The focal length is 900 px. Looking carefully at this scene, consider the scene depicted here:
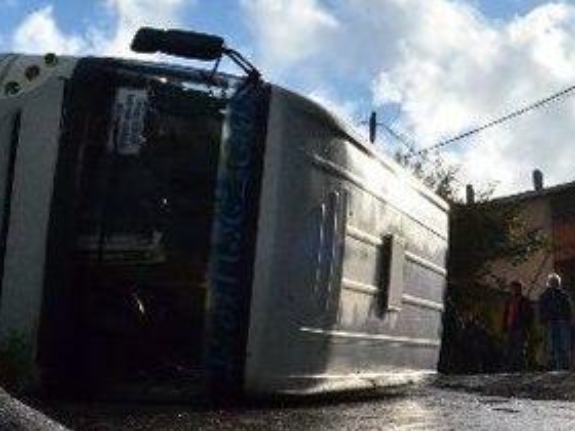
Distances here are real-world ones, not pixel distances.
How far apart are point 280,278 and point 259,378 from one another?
80 centimetres

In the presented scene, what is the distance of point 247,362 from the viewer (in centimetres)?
691

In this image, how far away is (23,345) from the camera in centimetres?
712

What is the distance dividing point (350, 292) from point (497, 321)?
19864 mm

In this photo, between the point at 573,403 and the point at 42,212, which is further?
the point at 573,403

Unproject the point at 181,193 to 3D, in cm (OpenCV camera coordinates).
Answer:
(-99, -20, 859)

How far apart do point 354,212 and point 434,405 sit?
2646 millimetres

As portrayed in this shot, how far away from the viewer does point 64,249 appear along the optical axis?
715 centimetres

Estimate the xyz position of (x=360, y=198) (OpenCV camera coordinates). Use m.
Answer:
(0.66, -0.16, 8.14)

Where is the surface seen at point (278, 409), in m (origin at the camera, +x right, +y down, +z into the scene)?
(-0.07, 1.61, 7.51)

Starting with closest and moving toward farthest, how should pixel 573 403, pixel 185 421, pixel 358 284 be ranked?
pixel 185 421 < pixel 358 284 < pixel 573 403

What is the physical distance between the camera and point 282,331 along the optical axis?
7.04m

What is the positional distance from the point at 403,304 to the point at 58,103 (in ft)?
14.5

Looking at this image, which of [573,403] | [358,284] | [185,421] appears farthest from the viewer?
[573,403]

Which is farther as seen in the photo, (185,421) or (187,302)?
(187,302)

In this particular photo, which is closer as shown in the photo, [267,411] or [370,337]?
[267,411]

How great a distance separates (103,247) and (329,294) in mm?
1971

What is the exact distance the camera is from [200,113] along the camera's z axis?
26.8 feet

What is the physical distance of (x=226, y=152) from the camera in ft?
23.1

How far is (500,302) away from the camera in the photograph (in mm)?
27807

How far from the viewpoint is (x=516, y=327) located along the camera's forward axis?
18309 millimetres

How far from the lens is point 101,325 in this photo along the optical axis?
27.0ft

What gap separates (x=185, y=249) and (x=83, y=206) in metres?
1.08
